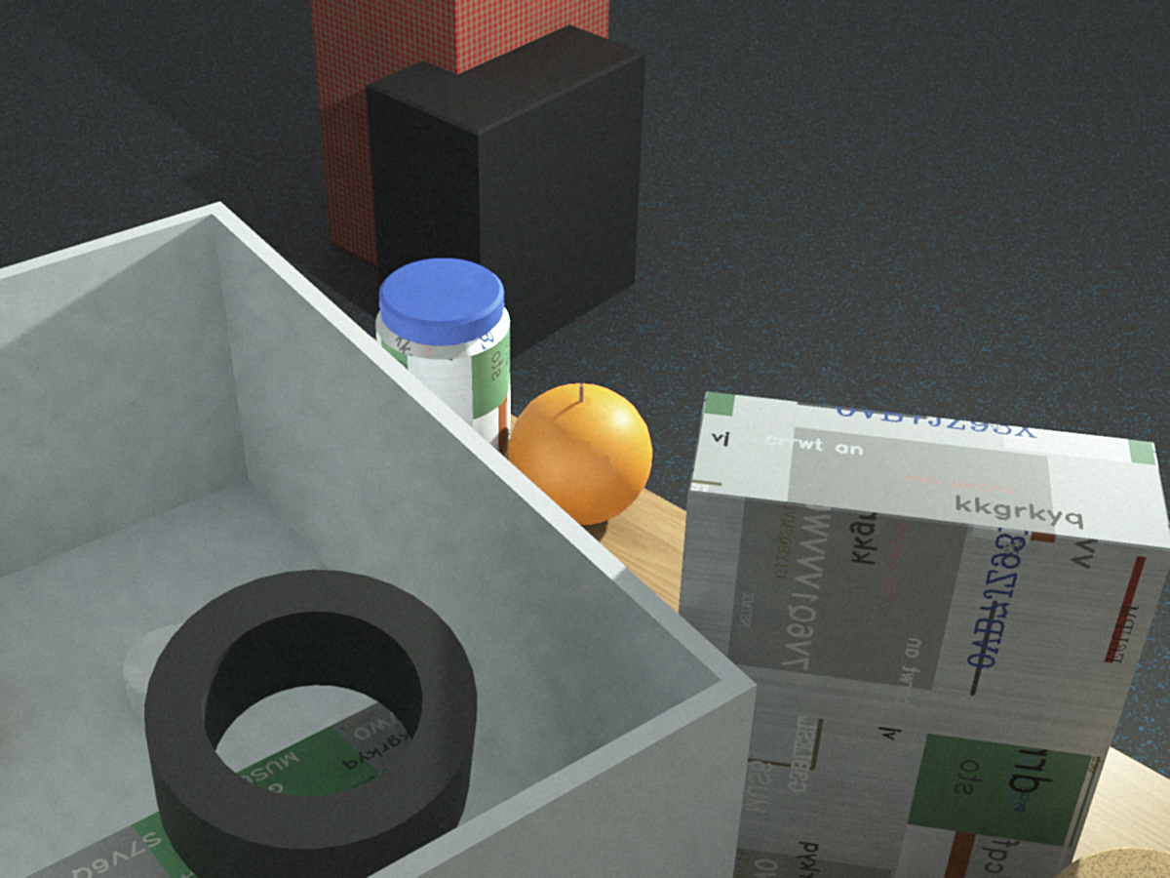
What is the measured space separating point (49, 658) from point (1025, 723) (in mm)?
461

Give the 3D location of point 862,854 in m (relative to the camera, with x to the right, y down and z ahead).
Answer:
(0.110, 0.165, 0.639)

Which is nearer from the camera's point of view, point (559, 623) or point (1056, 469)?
point (1056, 469)

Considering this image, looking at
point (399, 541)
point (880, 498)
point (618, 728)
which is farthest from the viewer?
point (399, 541)

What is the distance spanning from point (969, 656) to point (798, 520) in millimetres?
84

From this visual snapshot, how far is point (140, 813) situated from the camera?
70.4 cm

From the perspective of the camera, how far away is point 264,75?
2.892m

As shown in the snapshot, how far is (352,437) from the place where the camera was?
2.430ft

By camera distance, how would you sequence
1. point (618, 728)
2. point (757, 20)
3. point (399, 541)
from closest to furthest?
point (618, 728), point (399, 541), point (757, 20)

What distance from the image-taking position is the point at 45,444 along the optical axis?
79.5 cm

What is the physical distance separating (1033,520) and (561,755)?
239mm

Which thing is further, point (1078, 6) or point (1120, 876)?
point (1078, 6)

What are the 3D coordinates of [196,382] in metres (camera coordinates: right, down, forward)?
(-0.201, -0.029, 0.832)

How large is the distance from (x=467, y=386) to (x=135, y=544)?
0.641 feet

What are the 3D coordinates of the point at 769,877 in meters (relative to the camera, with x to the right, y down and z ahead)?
(0.075, 0.179, 0.657)

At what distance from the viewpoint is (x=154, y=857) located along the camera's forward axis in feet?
1.874

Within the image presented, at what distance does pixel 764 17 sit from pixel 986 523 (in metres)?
2.764

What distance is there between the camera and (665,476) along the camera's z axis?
6.597 feet

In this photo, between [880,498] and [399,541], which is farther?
[399,541]

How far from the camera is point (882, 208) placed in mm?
2561

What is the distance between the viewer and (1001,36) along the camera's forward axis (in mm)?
3103

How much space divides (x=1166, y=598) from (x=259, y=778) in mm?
1483

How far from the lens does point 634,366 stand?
2.199 meters
